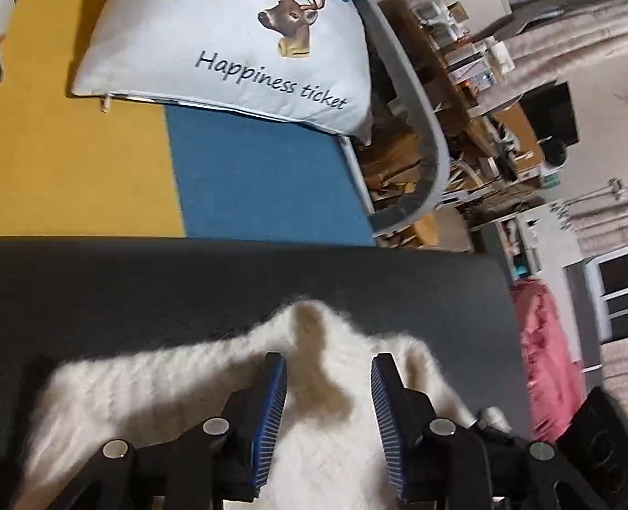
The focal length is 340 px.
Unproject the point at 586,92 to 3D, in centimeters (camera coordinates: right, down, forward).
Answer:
(189.6, -118.9, 160.6)

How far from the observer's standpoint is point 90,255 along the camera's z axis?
105 mm

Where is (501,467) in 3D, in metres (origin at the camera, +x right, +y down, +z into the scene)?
(0.046, 0.052, 0.062)

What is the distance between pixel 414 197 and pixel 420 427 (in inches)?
20.96

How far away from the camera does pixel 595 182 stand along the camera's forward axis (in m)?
2.095

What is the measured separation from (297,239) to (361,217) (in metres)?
0.189

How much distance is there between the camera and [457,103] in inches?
32.79

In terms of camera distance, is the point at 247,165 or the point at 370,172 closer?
the point at 247,165

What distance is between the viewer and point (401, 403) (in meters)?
0.091

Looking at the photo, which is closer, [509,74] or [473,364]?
[473,364]

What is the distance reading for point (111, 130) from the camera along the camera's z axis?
0.971 ft

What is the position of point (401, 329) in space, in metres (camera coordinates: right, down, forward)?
(0.061, 0.053, 0.230)

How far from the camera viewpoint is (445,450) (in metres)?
0.068

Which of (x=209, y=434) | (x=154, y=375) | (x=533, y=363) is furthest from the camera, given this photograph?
(x=533, y=363)

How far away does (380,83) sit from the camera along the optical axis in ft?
3.684

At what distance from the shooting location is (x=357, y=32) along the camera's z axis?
539 mm

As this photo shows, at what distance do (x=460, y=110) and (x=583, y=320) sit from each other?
2.494 m

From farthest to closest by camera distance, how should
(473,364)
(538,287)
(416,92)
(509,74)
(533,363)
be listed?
1. (538,287)
2. (509,74)
3. (533,363)
4. (416,92)
5. (473,364)

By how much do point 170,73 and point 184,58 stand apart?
0.025 m

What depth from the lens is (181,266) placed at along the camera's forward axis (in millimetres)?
131

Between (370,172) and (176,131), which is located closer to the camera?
(176,131)

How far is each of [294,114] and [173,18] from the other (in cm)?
25.0

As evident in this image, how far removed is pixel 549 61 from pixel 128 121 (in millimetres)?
1582
